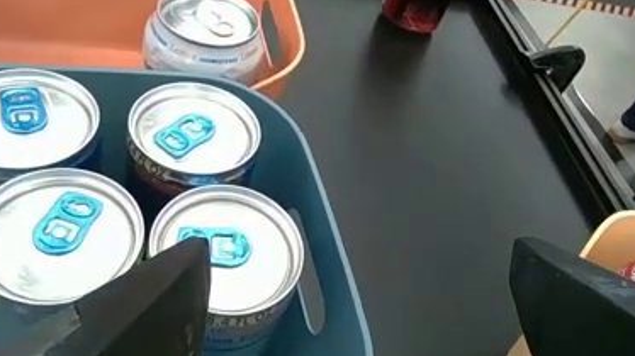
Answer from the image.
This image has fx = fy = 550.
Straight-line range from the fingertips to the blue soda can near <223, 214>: 9.4 cm.
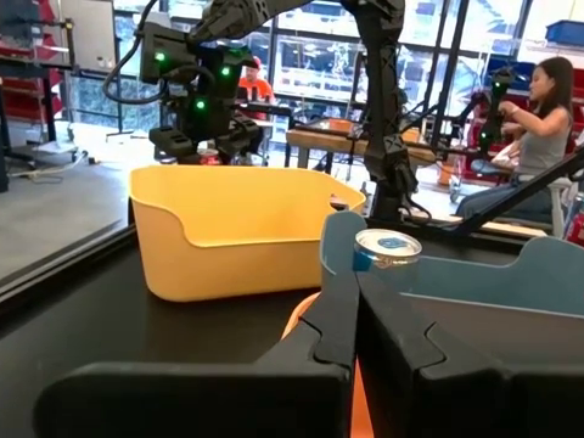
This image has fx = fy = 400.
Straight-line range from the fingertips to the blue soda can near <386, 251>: 19.5 cm.
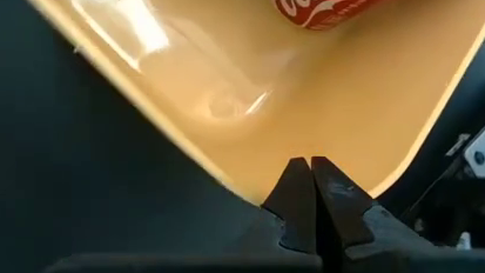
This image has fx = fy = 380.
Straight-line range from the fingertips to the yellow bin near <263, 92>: 12.0 cm.
